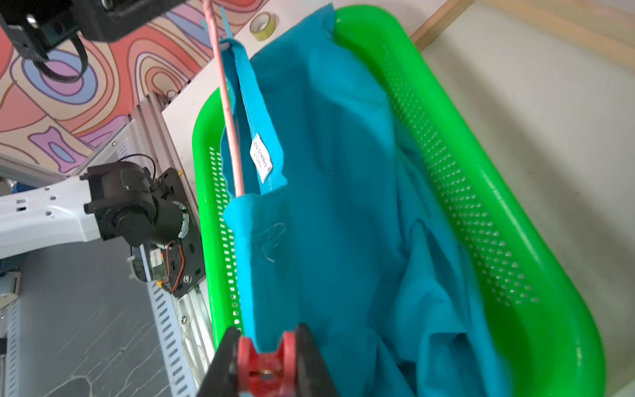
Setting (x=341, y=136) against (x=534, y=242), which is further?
(x=341, y=136)

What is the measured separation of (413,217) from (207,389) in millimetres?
230

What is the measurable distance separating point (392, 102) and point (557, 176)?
0.164 metres

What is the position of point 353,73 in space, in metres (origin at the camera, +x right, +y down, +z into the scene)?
(0.037, -0.126, 0.322)

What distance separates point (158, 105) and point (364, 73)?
452mm

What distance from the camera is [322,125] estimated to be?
334 mm

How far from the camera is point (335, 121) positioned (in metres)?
0.329

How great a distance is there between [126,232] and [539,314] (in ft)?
1.314

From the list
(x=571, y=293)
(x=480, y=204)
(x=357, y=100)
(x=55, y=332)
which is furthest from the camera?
(x=55, y=332)

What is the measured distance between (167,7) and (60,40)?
0.214 ft

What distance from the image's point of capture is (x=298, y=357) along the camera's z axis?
0.270ft

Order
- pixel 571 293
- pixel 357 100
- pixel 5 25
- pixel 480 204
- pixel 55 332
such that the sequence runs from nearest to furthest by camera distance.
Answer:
pixel 5 25 → pixel 571 293 → pixel 480 204 → pixel 357 100 → pixel 55 332

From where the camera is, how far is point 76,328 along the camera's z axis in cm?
46.4

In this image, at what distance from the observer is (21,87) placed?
42.9 centimetres

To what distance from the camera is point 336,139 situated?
0.328m

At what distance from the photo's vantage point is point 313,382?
0.243 ft

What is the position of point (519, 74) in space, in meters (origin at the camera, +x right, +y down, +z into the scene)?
(0.212, -0.125, 0.347)

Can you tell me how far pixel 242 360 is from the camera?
79 millimetres

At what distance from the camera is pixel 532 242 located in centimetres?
22.3

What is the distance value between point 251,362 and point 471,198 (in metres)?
0.232

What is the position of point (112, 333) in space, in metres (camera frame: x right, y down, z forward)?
(-0.320, 0.197, 0.436)

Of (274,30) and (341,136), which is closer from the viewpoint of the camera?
(341,136)
